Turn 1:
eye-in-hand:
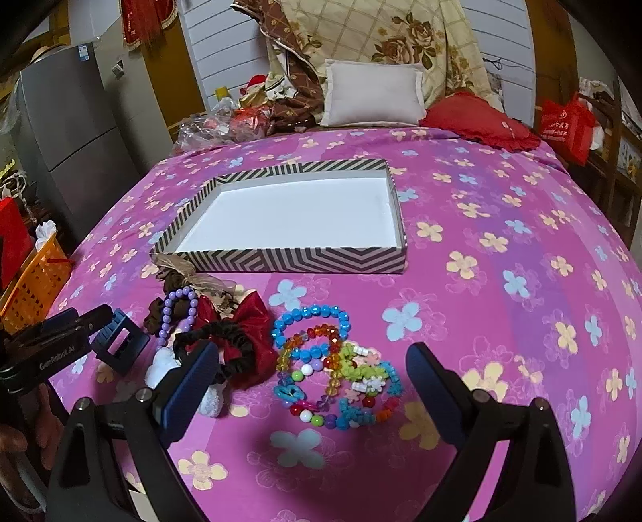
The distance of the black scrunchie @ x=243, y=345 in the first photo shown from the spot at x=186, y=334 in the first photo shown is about 48 millimetres.
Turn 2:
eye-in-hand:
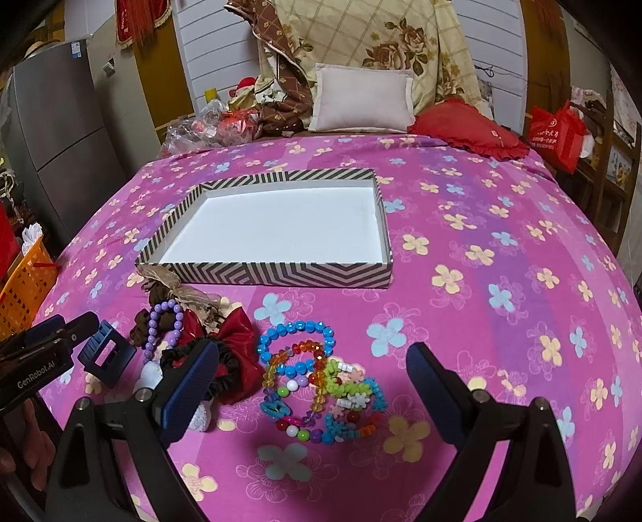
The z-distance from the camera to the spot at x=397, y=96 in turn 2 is 728 millimetres.
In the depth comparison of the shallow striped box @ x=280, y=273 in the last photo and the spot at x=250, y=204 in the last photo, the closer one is the shallow striped box @ x=280, y=273 in the last photo.
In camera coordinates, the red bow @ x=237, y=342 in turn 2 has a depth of 201 millimetres.
